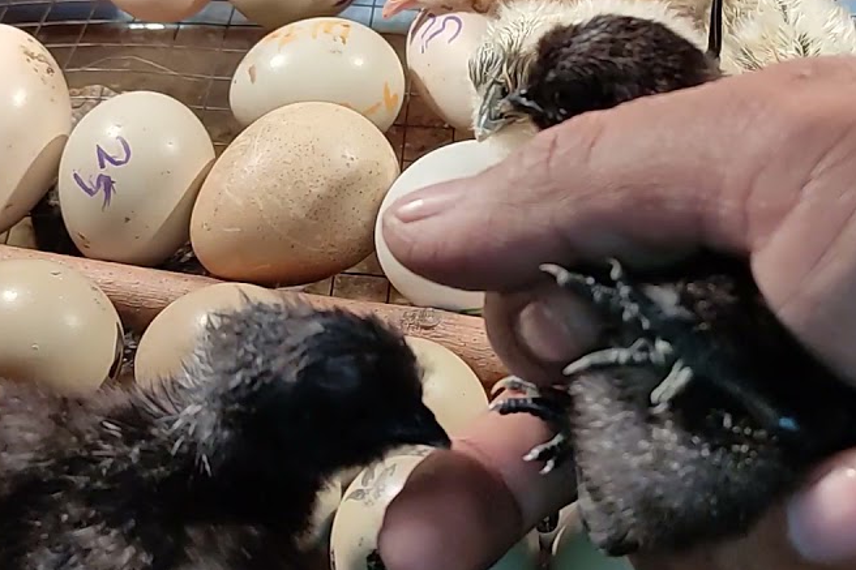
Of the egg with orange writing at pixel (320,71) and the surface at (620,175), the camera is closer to the surface at (620,175).
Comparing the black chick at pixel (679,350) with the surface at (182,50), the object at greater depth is the surface at (182,50).
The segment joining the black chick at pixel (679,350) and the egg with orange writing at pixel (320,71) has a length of 188 millimetres.
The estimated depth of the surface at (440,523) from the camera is 314 millimetres.
